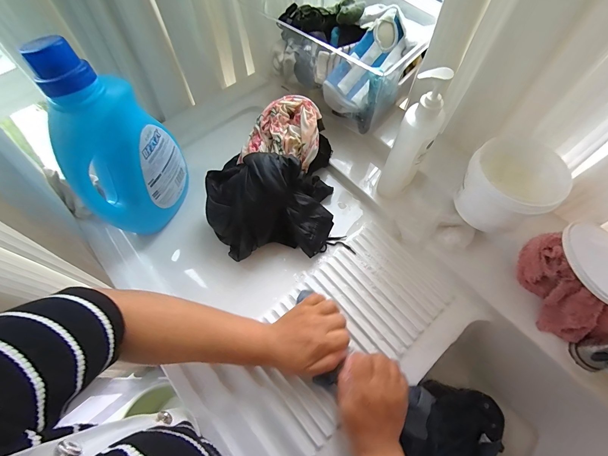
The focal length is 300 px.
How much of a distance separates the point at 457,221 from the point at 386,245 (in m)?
0.12

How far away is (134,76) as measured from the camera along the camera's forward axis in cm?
56.5

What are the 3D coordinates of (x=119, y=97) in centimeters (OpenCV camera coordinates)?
(-24.8, -17.5, 40.3)

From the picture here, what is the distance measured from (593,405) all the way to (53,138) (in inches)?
35.69

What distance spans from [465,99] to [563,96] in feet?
0.43

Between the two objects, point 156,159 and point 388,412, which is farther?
point 156,159

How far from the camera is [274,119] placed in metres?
0.53

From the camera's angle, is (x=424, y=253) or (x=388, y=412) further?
(x=424, y=253)

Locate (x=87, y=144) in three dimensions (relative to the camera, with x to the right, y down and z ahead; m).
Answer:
(-0.308, -0.118, 0.425)

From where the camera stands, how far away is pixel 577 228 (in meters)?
0.42

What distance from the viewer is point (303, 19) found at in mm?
595

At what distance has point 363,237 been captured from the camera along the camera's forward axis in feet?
1.78

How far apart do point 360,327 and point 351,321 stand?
0.02m

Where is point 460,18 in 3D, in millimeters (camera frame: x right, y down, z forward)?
(219, -294, 419)

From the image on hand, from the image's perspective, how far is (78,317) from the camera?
0.30m

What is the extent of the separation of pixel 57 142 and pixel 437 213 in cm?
58.0

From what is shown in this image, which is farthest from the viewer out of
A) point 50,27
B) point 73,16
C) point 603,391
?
point 50,27

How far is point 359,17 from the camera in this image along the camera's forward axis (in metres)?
0.56

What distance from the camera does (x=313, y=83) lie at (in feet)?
1.95

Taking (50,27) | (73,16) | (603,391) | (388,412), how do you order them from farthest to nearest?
1. (50,27)
2. (603,391)
3. (73,16)
4. (388,412)

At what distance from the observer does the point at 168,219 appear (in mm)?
564

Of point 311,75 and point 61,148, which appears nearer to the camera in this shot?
point 61,148

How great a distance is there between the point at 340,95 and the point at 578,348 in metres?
0.56
